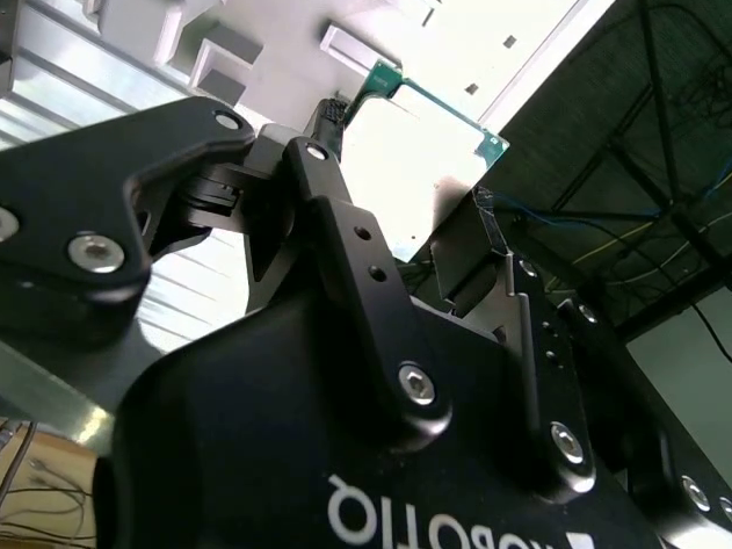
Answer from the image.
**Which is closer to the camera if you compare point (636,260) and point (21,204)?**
point (21,204)

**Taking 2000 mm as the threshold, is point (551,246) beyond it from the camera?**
no

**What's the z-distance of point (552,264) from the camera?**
roughly 1438 mm

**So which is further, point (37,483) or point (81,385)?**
point (37,483)

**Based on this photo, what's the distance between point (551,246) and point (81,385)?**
roughly 1511 mm

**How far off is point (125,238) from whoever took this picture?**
roughly 67 mm

